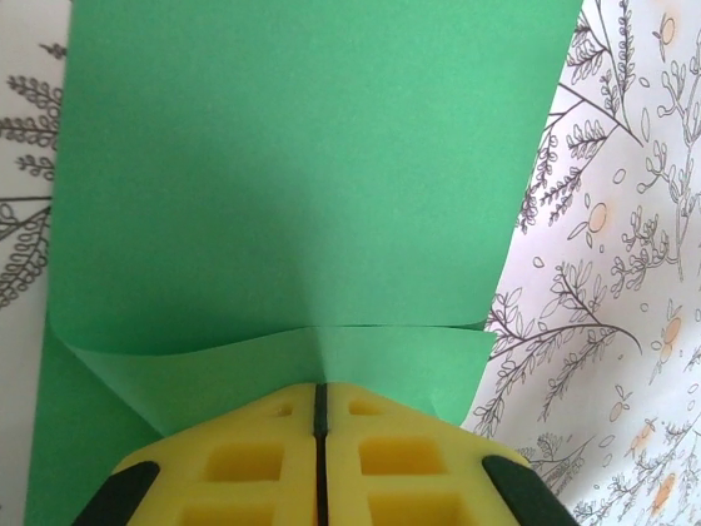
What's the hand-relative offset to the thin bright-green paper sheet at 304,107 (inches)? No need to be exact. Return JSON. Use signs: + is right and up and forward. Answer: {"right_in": 0, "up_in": 2, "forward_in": 0}
